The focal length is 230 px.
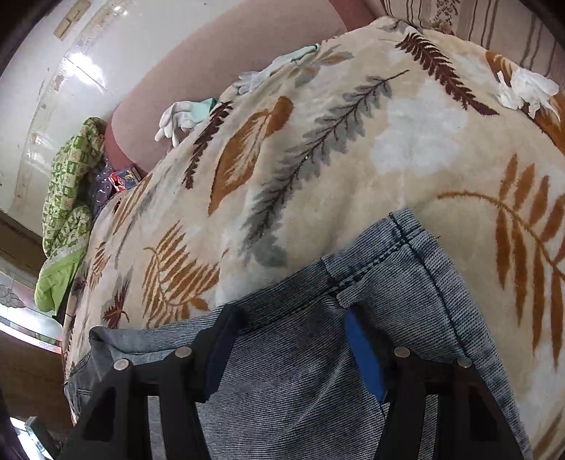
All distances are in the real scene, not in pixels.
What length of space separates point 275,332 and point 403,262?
0.253ft

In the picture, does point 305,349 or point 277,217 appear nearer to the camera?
point 305,349

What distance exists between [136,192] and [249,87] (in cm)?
35.3

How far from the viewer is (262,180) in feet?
0.60

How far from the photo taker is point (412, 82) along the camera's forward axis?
16.9 cm

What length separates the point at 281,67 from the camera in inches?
13.45

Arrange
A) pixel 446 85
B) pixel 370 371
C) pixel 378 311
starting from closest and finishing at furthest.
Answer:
pixel 370 371
pixel 378 311
pixel 446 85

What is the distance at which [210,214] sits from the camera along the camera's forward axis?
229 millimetres

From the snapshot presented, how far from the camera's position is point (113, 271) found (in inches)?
13.02

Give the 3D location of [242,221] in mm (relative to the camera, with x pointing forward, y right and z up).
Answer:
(160, -29, 6)

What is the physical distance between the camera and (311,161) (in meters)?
0.19

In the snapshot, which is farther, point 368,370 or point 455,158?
point 455,158

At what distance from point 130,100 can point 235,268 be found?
0.59 metres

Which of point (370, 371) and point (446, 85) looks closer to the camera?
point (370, 371)

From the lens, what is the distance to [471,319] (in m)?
0.07

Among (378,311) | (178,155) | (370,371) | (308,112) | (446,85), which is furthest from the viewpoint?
(178,155)

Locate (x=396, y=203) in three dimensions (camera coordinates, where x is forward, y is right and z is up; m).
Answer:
(0.129, 0.072, 0.017)

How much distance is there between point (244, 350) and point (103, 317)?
1.166 ft

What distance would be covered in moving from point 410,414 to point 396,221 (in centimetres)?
9.4

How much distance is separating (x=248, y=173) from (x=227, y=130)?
12.7 cm

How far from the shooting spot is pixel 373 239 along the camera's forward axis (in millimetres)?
113

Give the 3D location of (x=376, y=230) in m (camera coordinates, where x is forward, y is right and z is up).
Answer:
(0.114, 0.050, 0.000)

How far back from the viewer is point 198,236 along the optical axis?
225 millimetres
